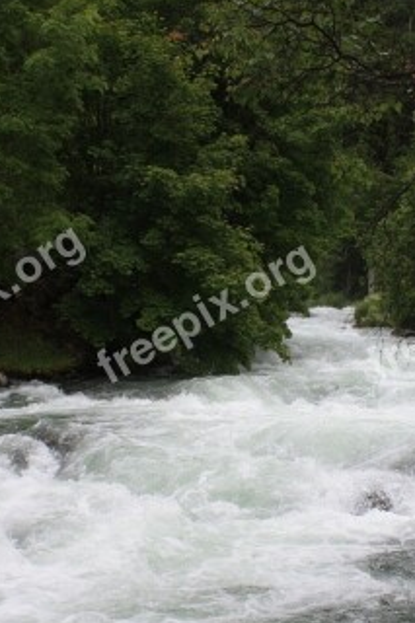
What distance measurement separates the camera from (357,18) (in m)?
4.67

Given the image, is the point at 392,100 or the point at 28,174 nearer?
the point at 392,100

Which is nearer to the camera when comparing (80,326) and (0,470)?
(0,470)

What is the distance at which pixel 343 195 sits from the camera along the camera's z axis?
23.7 m

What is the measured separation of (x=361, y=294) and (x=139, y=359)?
31.7 m

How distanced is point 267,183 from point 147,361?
5.61 m

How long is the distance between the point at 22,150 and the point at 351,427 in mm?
9835

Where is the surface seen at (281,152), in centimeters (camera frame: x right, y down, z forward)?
(188, -398, 2267)

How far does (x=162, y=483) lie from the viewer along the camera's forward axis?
10662 millimetres

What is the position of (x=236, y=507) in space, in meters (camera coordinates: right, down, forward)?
(0.33, 2.22, 9.96)

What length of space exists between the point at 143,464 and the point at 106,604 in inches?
164

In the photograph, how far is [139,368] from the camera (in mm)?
20584

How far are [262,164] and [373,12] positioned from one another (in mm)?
16982

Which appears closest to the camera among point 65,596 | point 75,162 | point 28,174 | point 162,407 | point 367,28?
point 367,28

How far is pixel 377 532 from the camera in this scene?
909cm

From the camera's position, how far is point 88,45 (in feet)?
63.4

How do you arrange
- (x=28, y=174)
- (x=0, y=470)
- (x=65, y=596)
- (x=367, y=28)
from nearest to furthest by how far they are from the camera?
(x=367, y=28)
(x=65, y=596)
(x=0, y=470)
(x=28, y=174)

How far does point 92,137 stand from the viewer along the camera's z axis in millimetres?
22023

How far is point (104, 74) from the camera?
20.9 metres

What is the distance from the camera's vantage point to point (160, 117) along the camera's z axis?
20.3 m

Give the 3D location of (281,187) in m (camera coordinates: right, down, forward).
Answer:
(1.87, -3.10, 22.58)

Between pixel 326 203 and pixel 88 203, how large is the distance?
246 inches

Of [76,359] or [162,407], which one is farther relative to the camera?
[76,359]
